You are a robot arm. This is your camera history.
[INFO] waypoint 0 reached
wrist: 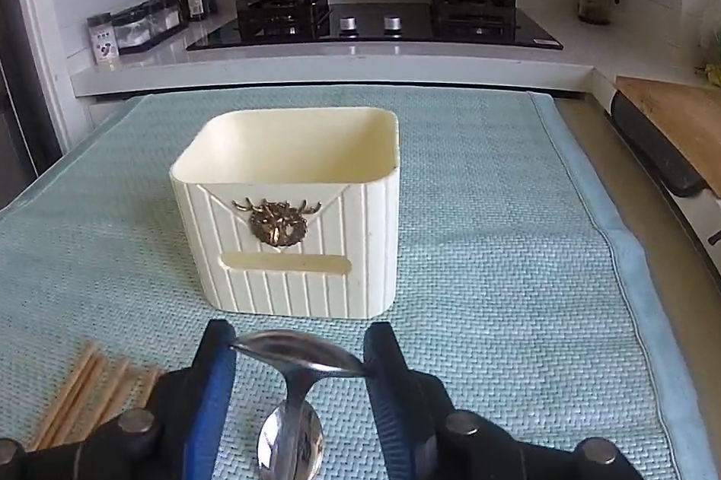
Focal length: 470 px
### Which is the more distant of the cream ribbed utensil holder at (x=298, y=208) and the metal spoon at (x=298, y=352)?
Between the cream ribbed utensil holder at (x=298, y=208) and the metal spoon at (x=298, y=352), the greater distance from the camera belongs to the cream ribbed utensil holder.

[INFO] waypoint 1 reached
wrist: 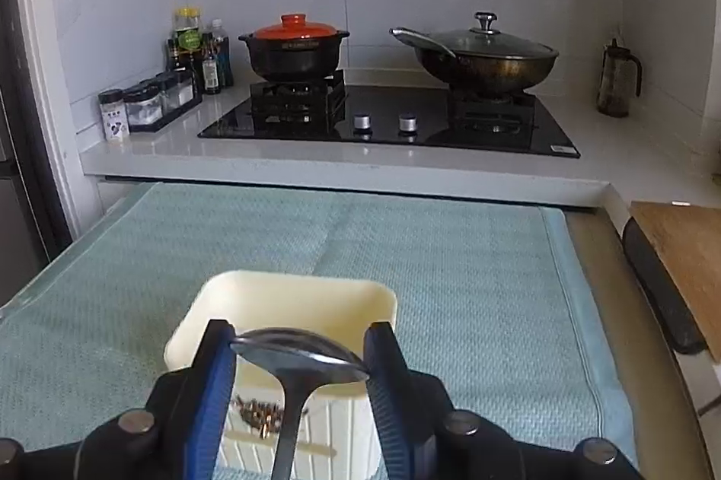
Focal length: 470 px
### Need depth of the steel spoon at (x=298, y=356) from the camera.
The steel spoon at (x=298, y=356) sits 12 centimetres from the camera.

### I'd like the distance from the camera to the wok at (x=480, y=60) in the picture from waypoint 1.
The wok at (x=480, y=60) in the picture from waypoint 1 appears at a camera distance of 79 centimetres.

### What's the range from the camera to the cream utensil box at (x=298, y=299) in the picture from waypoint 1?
The camera is separated from the cream utensil box at (x=298, y=299) in the picture from waypoint 1 by 40 centimetres.

